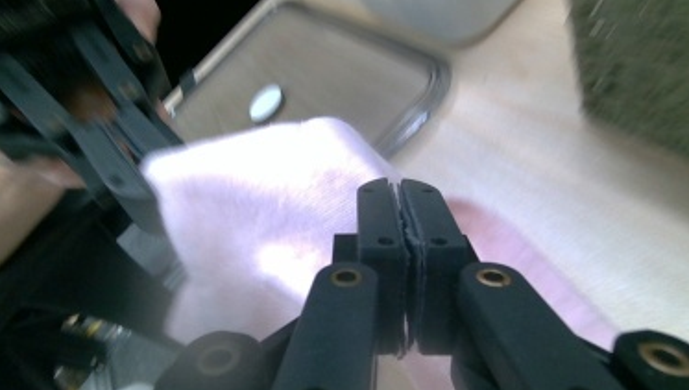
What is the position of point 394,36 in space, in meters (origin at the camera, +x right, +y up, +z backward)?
(0.039, 0.123, -0.305)

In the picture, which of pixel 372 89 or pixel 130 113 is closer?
pixel 130 113

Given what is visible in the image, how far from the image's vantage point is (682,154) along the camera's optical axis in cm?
15.8

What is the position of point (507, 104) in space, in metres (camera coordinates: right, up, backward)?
(0.092, 0.051, -0.222)

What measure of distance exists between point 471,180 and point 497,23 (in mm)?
118

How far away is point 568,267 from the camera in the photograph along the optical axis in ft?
0.542

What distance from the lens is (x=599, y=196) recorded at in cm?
17.2

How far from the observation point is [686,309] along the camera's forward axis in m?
0.138

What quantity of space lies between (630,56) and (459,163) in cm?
9.5

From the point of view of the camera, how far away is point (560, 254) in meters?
0.170

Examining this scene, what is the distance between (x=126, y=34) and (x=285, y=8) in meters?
0.313

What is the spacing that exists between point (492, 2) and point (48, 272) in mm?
427

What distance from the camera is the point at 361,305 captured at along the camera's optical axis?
0.197 ft

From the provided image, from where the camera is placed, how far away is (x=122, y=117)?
134mm

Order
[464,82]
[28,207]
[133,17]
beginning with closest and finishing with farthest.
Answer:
[133,17] < [464,82] < [28,207]

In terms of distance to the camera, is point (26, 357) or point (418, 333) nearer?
point (418, 333)

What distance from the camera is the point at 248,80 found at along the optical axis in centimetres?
40.2
